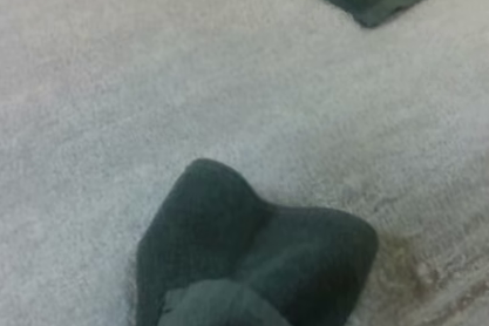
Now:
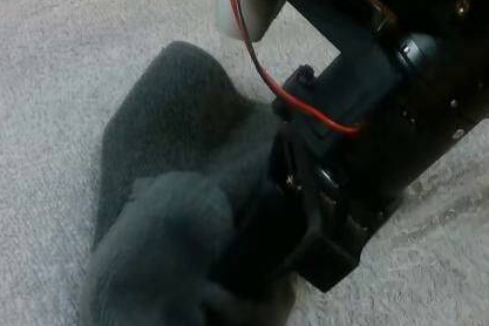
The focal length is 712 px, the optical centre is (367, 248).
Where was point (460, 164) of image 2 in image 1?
[473, 250]
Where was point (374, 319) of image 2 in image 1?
out of view
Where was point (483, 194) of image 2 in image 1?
out of view
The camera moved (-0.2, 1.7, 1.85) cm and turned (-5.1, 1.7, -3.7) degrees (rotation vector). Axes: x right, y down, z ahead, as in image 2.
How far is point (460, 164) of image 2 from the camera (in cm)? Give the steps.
In image 1: (473, 250)
Lens distortion: small
With the camera's turn undone = (473, 250) rotated by (5.1, -1.7, 3.7) degrees = (454, 193)
Shift in y = 193 - 164 = 29 px
Pixels from centre = 193 - 248 = -55 px
Depth = (focal length * move down - pixels from centre * move ahead) / shift = (712 * 1.7 - (-55) * 1.85) / 29 = (1210.4 - (-101.75)) / 29 = 1312.15 / 29 = 45.2 cm
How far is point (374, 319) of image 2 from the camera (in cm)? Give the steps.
In image 1: out of view, so can't triangulate
Depth: about 40.1 cm
